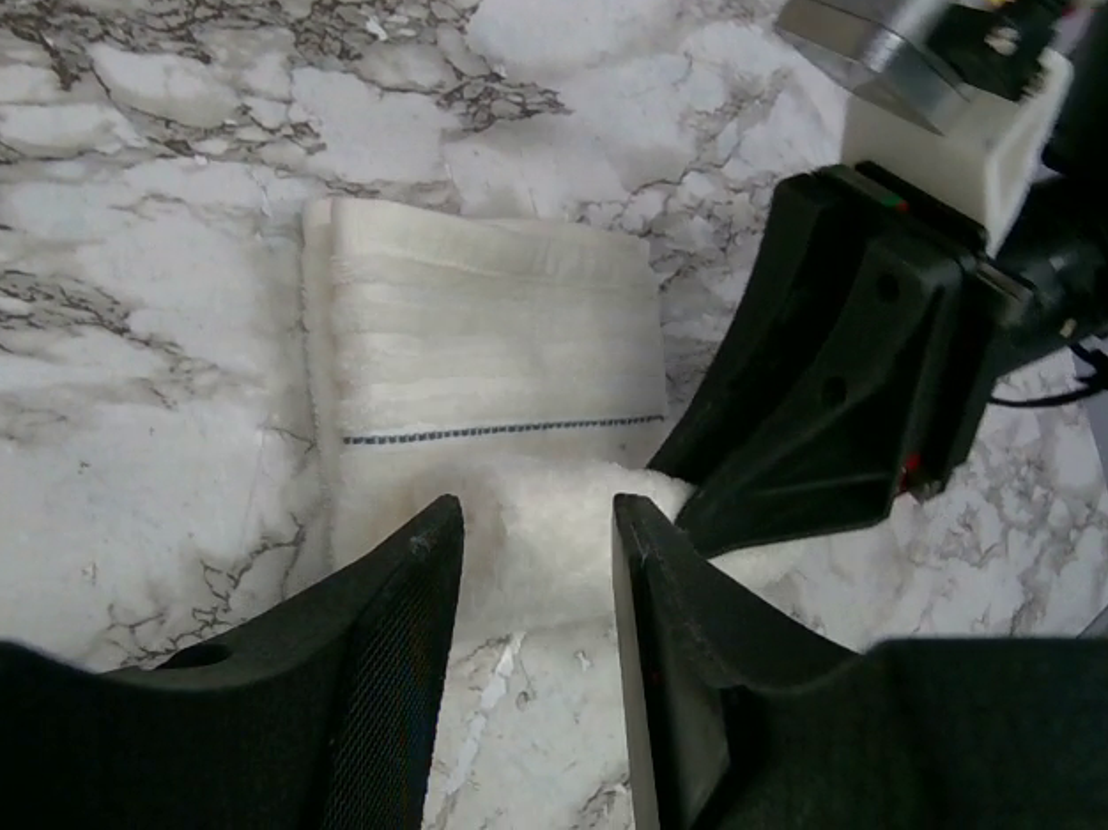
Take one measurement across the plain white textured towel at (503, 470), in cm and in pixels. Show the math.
True size ≈ 14.0 cm
Edges: (475, 222), (522, 628)
Size in the image = √((522 − 475)² + (628 − 222)²) = 409 px
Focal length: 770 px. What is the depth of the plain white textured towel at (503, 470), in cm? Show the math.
Depth = focal length × true size / size in the image = 770 × 14.0 / 409 = 26.4 cm
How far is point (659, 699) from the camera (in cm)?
8.8
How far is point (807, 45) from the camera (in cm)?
18.6
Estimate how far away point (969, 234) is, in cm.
20.0
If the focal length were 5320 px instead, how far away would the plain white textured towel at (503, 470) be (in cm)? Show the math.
Depth = focal length × true size / size in the image = 5320 × 14.0 / 409 = 182.1 cm
